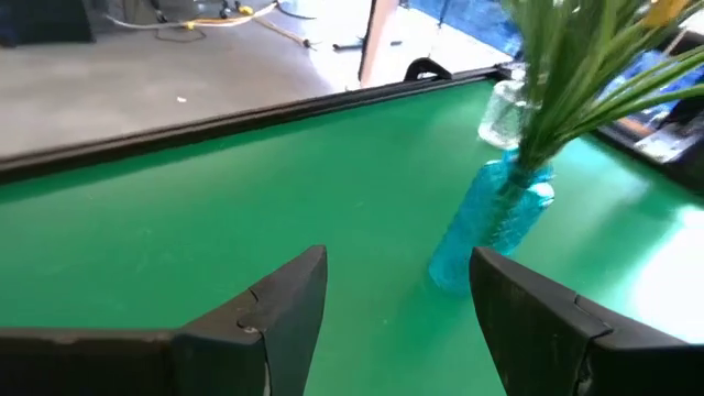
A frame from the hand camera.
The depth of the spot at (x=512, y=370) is 7.8 cm.
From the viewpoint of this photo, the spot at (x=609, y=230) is 43.6 cm away.
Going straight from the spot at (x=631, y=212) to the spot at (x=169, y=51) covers 264.3 cm.
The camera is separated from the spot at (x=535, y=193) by 23.6 cm.
